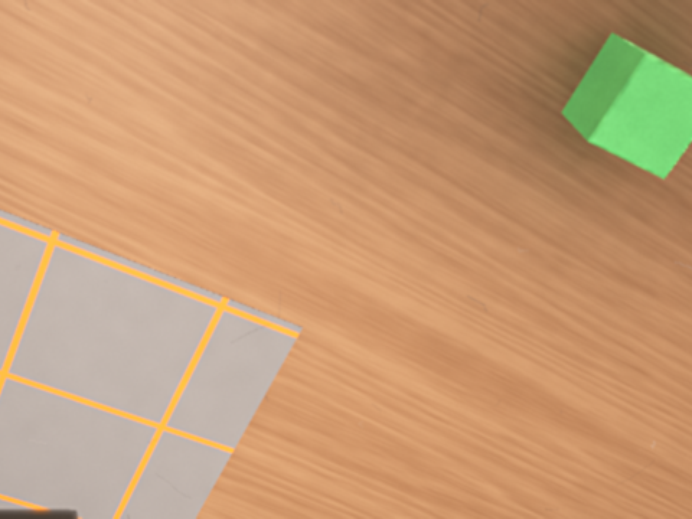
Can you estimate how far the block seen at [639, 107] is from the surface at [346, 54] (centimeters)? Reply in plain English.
Just about 7.1 cm.
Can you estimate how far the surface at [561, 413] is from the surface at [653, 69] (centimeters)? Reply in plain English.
Just about 12.0 cm.
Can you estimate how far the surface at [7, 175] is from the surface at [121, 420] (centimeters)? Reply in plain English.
Just about 8.5 cm.
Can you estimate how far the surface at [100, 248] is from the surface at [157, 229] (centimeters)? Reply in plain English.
Just about 1.7 cm.
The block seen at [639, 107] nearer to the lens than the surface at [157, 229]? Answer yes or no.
Yes.
